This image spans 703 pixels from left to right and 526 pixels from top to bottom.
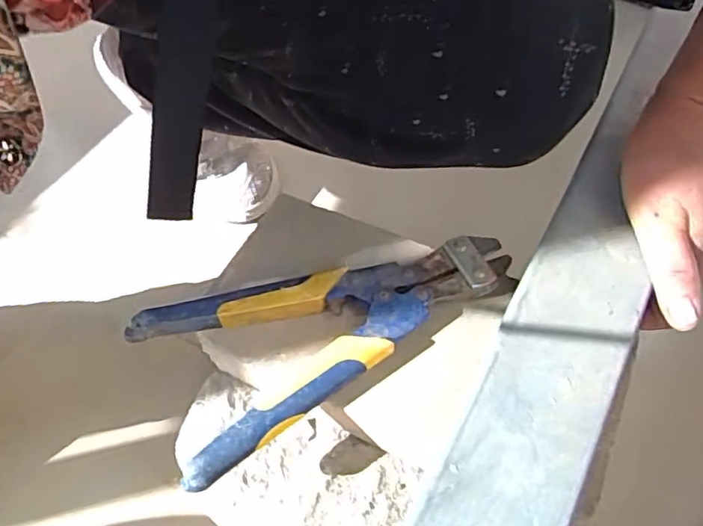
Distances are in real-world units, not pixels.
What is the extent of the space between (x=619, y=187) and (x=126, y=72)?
43.7 centimetres

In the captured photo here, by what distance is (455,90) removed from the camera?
11.23 inches

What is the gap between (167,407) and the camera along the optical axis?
497mm

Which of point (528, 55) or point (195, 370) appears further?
point (195, 370)

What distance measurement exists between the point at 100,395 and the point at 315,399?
293 millimetres

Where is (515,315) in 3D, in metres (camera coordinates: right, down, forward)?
(0.077, 0.025, 0.283)

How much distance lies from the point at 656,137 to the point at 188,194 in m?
0.282

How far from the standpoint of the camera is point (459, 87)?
28.3 cm

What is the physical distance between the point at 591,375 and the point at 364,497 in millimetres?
130

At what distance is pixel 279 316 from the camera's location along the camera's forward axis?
1.089 ft

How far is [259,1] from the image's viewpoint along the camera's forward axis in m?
0.315

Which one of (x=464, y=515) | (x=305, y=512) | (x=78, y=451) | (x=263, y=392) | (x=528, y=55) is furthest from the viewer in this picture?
(x=78, y=451)

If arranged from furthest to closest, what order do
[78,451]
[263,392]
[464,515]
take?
[78,451], [263,392], [464,515]

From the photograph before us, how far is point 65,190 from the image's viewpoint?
60.1 centimetres

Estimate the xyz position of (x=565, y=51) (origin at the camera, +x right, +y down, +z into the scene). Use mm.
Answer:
(95, -94, 268)

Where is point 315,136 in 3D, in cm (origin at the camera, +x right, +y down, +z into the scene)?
(-2.3, -8.0, 38.1)

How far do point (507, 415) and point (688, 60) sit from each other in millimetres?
192

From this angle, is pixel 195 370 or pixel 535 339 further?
pixel 195 370

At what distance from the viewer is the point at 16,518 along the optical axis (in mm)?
462

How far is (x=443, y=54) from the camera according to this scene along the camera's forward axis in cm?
27.9

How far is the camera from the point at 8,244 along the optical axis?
0.576 m

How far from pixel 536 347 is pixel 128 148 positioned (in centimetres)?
48.1

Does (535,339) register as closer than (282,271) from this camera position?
Yes
